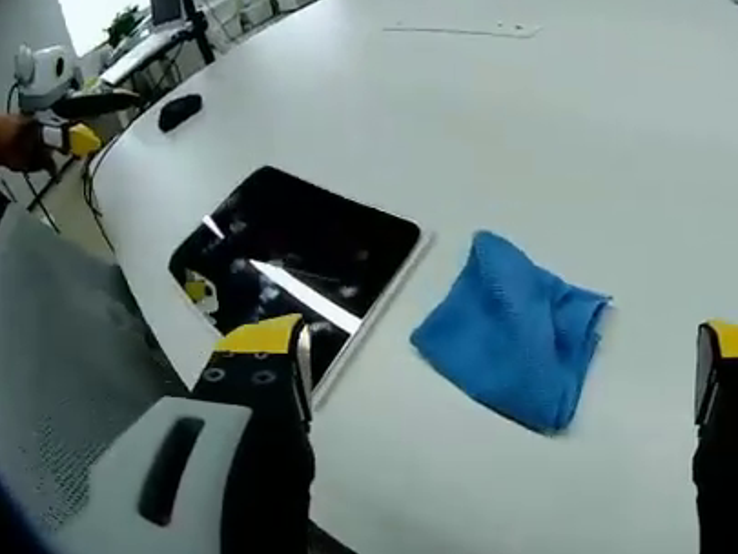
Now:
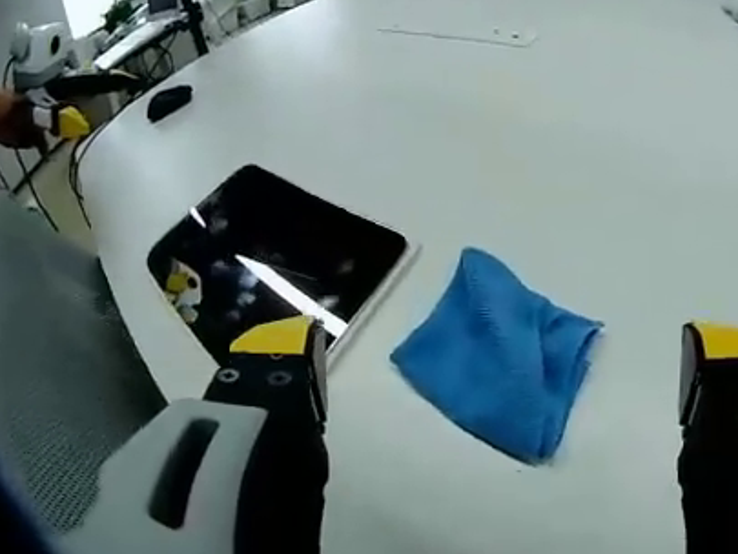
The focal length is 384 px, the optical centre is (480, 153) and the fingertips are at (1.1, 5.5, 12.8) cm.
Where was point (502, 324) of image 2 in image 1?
[514, 301]
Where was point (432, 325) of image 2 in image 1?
[448, 306]
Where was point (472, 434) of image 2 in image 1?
[490, 408]
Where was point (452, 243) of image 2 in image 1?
[465, 228]
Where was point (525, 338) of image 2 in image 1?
[537, 313]
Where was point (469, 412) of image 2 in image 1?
[486, 387]
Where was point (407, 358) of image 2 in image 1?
[425, 338]
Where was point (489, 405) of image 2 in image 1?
[505, 380]
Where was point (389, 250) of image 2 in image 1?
[404, 239]
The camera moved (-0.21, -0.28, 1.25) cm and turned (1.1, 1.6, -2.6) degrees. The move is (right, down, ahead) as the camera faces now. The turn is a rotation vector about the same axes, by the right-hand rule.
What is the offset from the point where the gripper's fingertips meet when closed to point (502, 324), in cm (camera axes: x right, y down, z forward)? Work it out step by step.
Match in image 1: (514, 301)
Lens distortion: too large to triangulate
Depth ≈ 18.9 cm
Right of the camera ≈ 1.1 cm
Down from the camera ≈ 9.0 cm
Offset = (right, down, depth) - fingertips = (1.1, 9.0, 18.9) - (1.1, 5.5, 12.8) = (0.0, 3.5, 6.1) cm
Between the fingers? no
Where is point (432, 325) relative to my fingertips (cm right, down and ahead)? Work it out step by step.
Match in image 1: (448, 306)
Lens distortion: too large to triangulate
Depth ≈ 19.6 cm
Right of the camera ≈ -2.7 cm
Down from the camera ≈ 9.5 cm
Offset = (right, down, depth) - fingertips = (-2.7, 9.5, 19.6) - (1.1, 5.5, 12.8) = (-3.8, 4.0, 6.8) cm
Between the fingers? no
